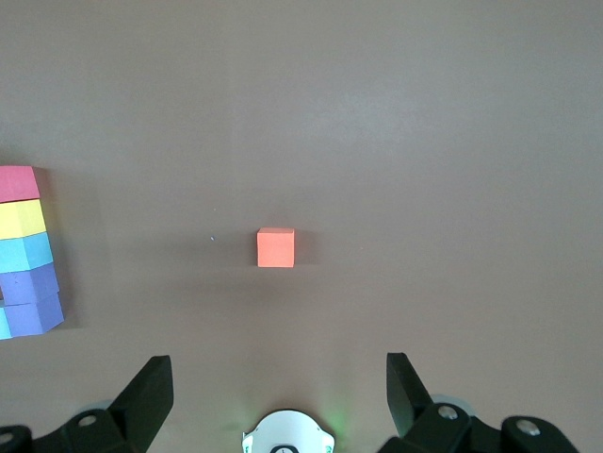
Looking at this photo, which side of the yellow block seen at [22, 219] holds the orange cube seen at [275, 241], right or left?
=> Right
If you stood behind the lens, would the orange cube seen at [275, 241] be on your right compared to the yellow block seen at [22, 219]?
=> Yes
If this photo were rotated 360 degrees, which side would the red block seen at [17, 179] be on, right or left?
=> Left
